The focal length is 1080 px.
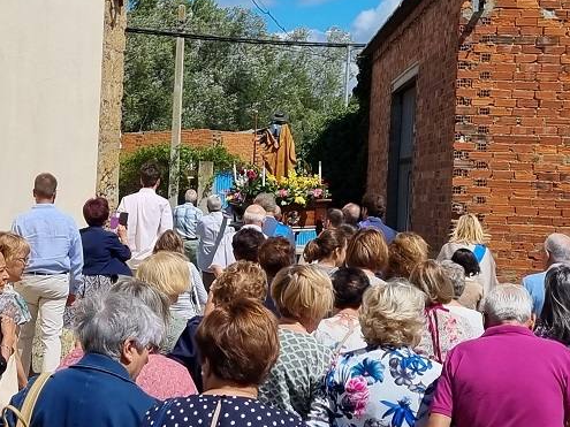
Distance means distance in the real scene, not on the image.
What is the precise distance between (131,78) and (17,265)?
141 ft

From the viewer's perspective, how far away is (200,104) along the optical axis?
171 ft

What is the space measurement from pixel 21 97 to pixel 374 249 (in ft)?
15.6

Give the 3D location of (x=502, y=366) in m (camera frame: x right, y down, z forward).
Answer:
(0.84, 0.59, 4.20)

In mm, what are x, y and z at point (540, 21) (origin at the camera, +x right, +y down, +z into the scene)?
(2805, -2116, 12021)

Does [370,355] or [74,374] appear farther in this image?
[370,355]

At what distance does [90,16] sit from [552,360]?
8397mm

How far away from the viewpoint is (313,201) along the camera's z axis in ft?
59.2

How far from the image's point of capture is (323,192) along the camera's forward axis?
61.6ft

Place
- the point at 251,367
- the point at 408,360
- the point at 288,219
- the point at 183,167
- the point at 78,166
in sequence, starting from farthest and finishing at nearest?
1. the point at 183,167
2. the point at 288,219
3. the point at 78,166
4. the point at 408,360
5. the point at 251,367

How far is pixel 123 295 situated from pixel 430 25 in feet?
38.3

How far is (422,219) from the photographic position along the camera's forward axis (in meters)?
14.6

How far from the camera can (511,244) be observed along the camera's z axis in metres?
12.2

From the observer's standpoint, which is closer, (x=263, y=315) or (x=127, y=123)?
(x=263, y=315)

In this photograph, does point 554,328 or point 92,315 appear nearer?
point 92,315

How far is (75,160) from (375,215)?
325 centimetres

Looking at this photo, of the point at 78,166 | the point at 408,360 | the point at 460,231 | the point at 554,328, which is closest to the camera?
the point at 408,360

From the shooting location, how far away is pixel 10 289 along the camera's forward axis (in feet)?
19.6

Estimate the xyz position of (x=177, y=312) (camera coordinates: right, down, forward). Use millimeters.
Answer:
(-614, 567, 6139)

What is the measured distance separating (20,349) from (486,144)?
573cm

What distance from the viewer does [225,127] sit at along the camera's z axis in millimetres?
53174

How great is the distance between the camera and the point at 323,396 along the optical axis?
4.29 m

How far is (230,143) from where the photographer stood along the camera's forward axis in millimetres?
43418
